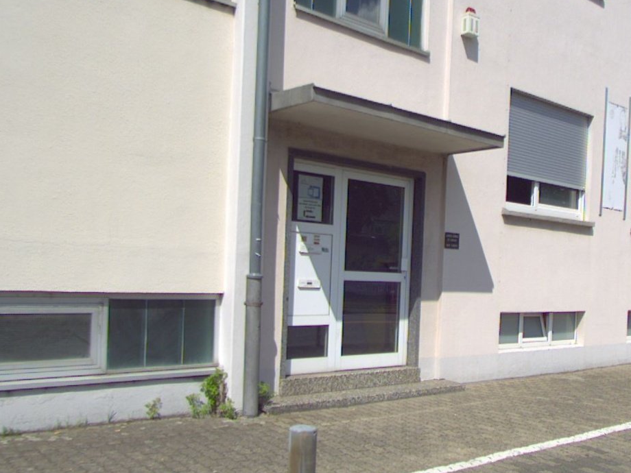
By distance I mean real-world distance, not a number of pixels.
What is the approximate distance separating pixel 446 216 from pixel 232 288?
2.94 metres

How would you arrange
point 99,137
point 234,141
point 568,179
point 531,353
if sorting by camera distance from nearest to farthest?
1. point 99,137
2. point 234,141
3. point 531,353
4. point 568,179

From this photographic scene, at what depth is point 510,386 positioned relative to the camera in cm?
781

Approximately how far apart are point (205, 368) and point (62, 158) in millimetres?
2021

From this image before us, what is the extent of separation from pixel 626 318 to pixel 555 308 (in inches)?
75.1

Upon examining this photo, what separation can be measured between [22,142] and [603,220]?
25.9 ft

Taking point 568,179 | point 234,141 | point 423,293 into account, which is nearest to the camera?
point 234,141

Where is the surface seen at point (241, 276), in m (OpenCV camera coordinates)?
(-0.63, 0.34, 5.99)

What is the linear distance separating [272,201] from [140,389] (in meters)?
2.02

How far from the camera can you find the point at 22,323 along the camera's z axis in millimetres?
5388

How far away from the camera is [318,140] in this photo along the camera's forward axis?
6735 millimetres

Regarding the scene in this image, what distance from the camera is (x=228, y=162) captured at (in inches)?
241

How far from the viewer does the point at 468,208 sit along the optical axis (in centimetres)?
799

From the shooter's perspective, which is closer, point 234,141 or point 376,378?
point 234,141

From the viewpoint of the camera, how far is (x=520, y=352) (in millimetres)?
8588

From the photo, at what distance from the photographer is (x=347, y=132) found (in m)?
6.95

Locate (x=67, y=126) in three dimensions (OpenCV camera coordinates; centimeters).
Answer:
(-184, -78, 530)

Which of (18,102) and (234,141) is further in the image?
(234,141)

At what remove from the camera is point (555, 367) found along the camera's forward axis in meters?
9.03

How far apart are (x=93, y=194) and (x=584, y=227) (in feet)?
22.4

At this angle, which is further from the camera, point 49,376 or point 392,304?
point 392,304

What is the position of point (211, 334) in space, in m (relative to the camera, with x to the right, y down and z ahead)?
(-0.92, 0.85, 6.13)

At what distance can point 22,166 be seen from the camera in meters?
5.12
